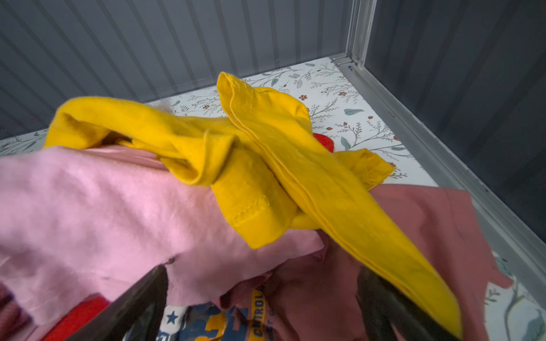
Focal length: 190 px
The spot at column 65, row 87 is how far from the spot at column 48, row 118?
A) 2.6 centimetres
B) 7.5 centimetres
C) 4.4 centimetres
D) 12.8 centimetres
D
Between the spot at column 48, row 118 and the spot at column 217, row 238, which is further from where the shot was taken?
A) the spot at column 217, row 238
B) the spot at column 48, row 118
B
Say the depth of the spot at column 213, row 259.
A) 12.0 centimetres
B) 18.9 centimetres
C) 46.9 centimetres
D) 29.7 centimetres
A
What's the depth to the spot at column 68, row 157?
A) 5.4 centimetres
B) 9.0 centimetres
B
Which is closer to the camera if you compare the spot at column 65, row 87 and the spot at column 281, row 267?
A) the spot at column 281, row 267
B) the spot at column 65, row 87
A
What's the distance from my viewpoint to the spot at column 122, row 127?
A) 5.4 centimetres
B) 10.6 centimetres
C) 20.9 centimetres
B
